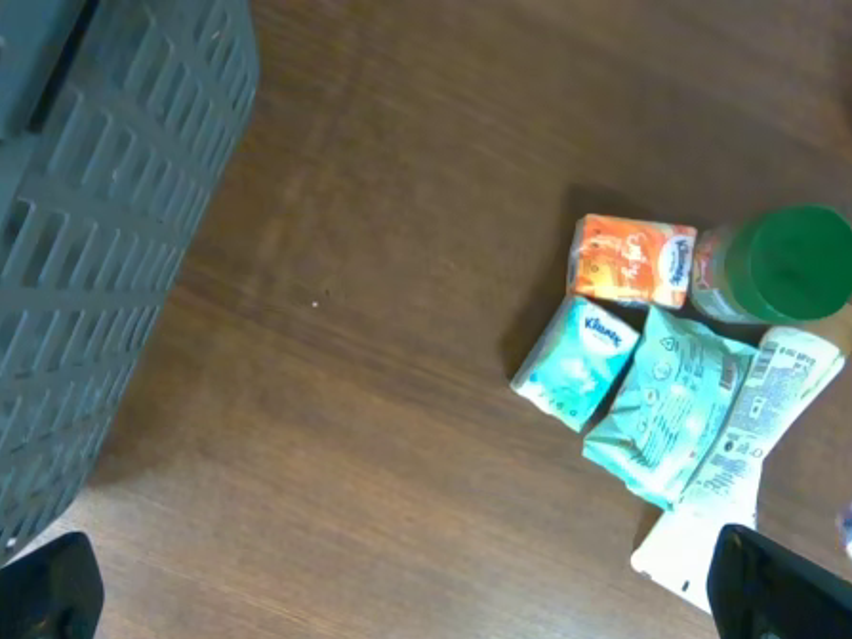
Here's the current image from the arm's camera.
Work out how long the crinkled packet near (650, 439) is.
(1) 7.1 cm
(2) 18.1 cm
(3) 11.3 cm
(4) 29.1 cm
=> (3)
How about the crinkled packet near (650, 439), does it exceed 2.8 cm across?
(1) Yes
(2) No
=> (1)
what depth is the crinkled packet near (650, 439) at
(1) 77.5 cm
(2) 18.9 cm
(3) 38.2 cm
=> (3)
